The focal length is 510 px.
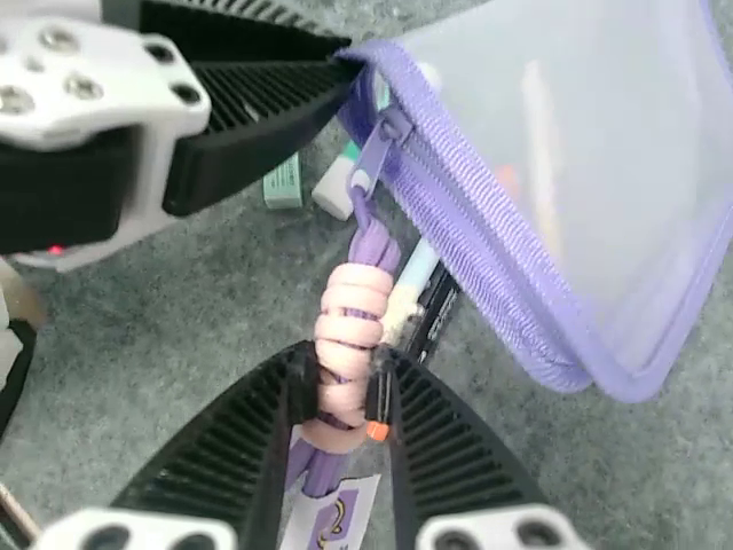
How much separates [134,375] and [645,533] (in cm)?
23.2

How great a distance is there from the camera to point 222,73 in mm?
115

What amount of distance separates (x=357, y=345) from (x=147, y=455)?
0.458 feet

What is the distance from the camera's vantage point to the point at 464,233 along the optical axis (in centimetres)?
14.9

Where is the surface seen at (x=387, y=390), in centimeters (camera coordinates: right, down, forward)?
(0.2, 2.6, 11.9)

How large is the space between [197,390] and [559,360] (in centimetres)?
15.0

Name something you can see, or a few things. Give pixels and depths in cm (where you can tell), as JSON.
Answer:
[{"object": "zip slider", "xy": [385, 131], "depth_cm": 14.7}, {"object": "pink coiled cord", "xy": [347, 321]}, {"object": "pen", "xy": [431, 293], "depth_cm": 23.6}]

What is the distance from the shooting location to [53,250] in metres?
0.102

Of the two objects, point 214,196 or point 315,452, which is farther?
point 315,452

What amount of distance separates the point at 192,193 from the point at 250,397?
0.143 ft

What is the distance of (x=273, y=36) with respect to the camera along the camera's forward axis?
13.9 centimetres

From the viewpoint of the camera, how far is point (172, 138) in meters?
0.096

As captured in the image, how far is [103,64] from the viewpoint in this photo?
8.5 cm

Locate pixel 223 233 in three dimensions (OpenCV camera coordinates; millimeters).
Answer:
(-71, -19, 238)

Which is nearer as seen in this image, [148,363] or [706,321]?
[148,363]

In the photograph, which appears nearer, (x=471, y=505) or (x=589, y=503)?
(x=471, y=505)

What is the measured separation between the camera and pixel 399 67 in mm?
139

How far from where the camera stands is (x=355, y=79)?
0.148 metres
